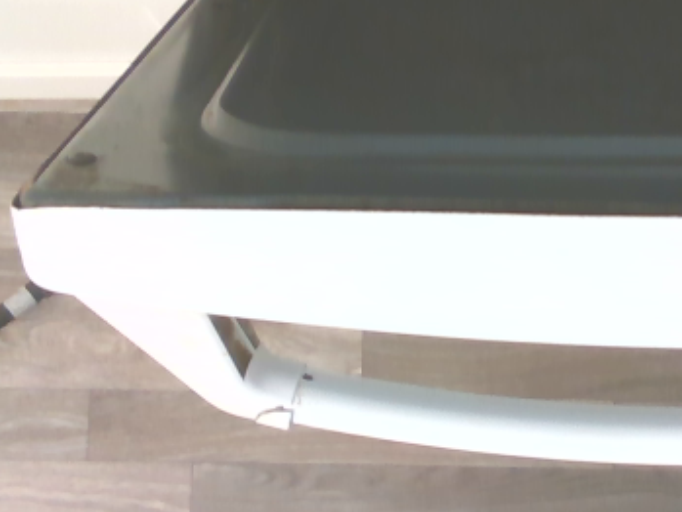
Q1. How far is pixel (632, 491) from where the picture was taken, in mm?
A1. The camera is 1020mm from pixel (632, 491).

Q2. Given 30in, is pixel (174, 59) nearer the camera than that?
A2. yes

